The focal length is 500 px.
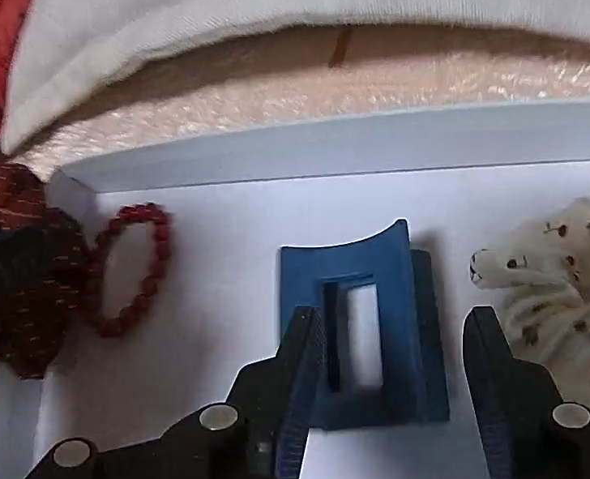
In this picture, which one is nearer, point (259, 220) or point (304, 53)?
point (259, 220)

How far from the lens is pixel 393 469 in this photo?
0.156 meters

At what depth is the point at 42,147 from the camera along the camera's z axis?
327 millimetres

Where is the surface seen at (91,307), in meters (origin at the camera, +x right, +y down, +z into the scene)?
(-0.106, 0.036, 0.243)

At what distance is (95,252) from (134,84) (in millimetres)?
124

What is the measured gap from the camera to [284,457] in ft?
0.249

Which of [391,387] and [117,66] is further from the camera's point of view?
[117,66]

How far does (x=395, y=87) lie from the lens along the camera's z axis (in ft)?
0.721

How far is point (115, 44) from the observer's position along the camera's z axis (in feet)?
0.795

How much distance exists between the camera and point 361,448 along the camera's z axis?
164 mm

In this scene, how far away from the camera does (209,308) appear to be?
0.215 meters

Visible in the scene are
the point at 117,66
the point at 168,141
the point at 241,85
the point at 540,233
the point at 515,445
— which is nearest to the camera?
the point at 515,445

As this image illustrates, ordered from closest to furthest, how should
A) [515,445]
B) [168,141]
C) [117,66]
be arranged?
[515,445] < [168,141] < [117,66]

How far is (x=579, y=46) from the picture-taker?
0.594 ft

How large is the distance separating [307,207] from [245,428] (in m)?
0.141

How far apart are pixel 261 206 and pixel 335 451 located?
0.110 metres

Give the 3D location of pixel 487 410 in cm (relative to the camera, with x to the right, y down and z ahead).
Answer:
(3.6, 3.4, 8.8)

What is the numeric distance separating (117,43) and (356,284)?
183mm

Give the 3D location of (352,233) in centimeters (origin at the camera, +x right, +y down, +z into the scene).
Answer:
(2.3, -0.2, 19.8)

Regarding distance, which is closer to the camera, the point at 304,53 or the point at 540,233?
the point at 540,233

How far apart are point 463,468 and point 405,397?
3.9 centimetres

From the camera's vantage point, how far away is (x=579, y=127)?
0.494 ft

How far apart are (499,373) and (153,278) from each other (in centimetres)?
18.0
